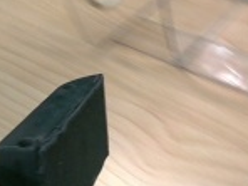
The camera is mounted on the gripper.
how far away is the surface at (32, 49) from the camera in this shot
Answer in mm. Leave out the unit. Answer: 365
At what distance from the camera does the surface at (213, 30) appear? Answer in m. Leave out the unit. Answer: 0.320
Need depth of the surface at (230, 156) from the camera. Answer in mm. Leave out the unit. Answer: 230
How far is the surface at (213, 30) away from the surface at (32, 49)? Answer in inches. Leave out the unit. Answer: 6.7
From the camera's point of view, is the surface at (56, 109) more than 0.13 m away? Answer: Nope
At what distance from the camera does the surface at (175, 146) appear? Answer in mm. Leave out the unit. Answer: 248
